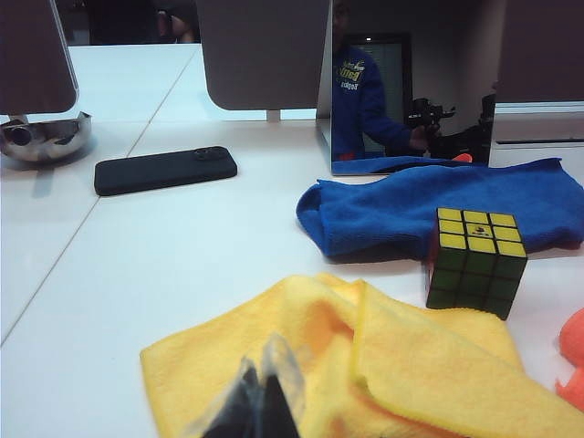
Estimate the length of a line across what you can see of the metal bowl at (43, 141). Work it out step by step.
Physical size: about 5.0 cm
Edges: (44, 122), (48, 162)
Size in the image = sqrt((48 - 44)^2 + (162 - 122)^2) = 40 px
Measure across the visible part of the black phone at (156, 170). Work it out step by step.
Physical size: about 16.0 cm
Edges: (94, 179), (233, 160)
Size in the image = sqrt((233 - 94)^2 + (179 - 160)^2) = 140 px
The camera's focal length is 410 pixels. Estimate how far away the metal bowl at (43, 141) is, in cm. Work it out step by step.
Distance from the camera = focal length * physical size / size in the image = 410 * 5.0 / 40 = 51.2 cm
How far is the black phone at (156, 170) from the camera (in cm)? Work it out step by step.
Distance from the camera = focal length * physical size / size in the image = 410 * 16.0 / 140 = 46.9 cm
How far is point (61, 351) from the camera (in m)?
0.278
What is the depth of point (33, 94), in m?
0.614
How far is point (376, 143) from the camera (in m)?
0.519
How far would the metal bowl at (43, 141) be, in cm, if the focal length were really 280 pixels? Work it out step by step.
Distance from the camera = focal length * physical size / size in the image = 280 * 5.0 / 40 = 35.0 cm
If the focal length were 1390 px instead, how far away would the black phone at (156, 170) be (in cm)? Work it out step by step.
Distance from the camera = focal length * physical size / size in the image = 1390 * 16.0 / 140 = 158.9 cm
